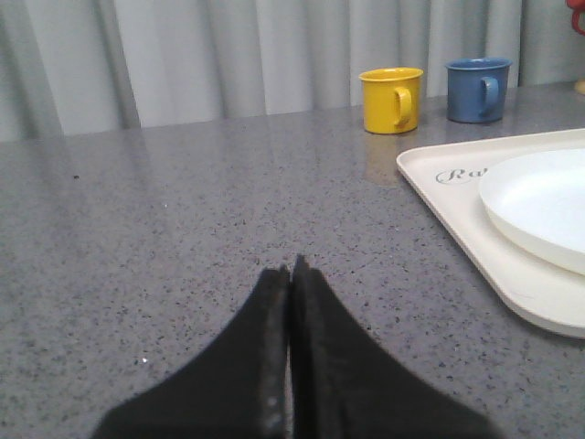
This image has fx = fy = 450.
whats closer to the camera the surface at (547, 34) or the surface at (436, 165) the surface at (436, 165)
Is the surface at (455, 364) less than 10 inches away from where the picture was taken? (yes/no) yes
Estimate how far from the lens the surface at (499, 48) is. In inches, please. 27.3 inches
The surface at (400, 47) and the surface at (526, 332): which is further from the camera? the surface at (400, 47)
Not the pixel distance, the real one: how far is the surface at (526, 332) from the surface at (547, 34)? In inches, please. 25.0 inches
